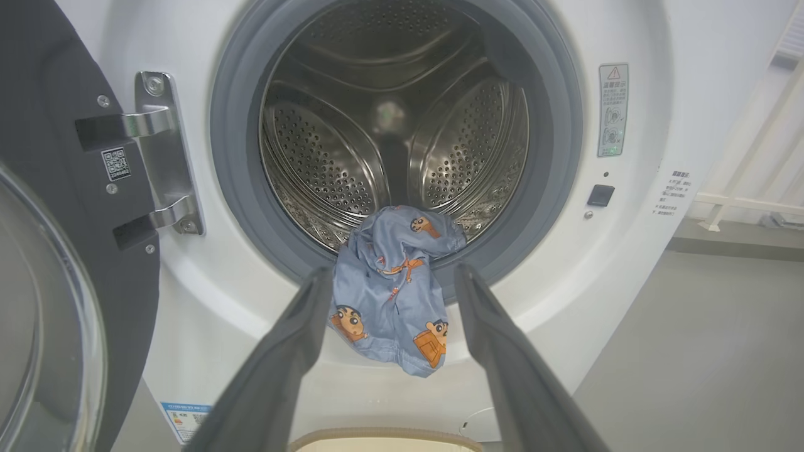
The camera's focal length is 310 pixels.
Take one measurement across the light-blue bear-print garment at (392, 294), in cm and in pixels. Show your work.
True size ≈ 18.7 cm
Endpoints: (380, 360), (409, 207)
Apparent size = √((409 - 380)² + (360 - 207)²) = 156 px
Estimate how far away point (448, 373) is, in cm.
38.5
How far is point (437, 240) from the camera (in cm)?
38.2
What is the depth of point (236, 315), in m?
0.322
